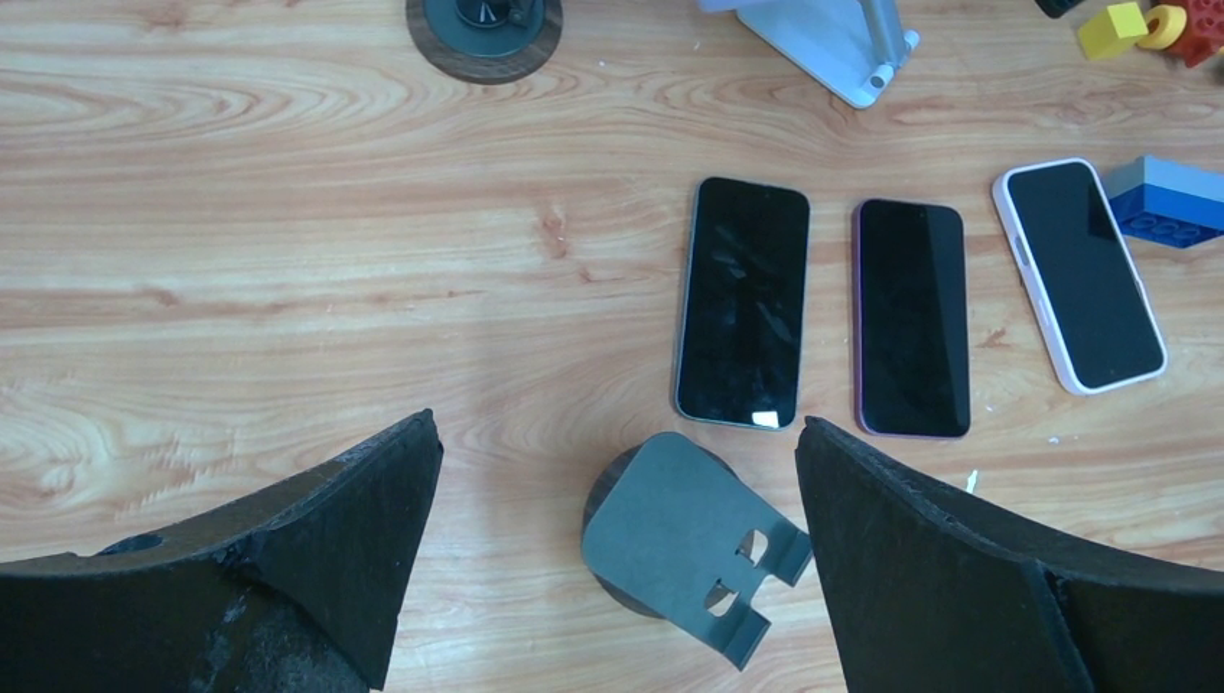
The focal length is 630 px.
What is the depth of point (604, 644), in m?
0.326
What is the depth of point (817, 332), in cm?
37.5
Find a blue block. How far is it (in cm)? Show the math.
Position in the image: (1166, 195)
Edge pixels: (1154, 240), (1174, 163)
Span in the image = √((1174 - 1154)² + (240 - 163)²) = 80 px
Actual span ≈ 4.9 cm
Depth = focal length × actual span / span in the image = 630 × 4.9 / 80 = 38.6 cm
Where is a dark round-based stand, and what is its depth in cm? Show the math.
Position in the image: (487, 39)
Edge pixels: (414, 42), (557, 42)
Span in the image = 557 - 414 = 143 px
Actual span ≈ 8.5 cm
Depth = focal length × actual span / span in the image = 630 × 8.5 / 143 = 37.4 cm
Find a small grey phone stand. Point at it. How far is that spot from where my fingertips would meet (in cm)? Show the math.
Where the fingertips would meet: pixel (617, 425), depth ≈ 14.9 cm
Small grey phone stand: pixel (673, 513), depth ≈ 26.8 cm
Forward = object depth - fingertip depth = 26.8 - 14.9 = 11.9 cm
Right of the fingertips ≈ 2.3 cm
Down from the fingertips ≈ 5.1 cm
Total distance = √(forward² + right² + down²) = √(11.9² + 2.3² + 5.1²) = 13.1 cm
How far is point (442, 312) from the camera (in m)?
0.347
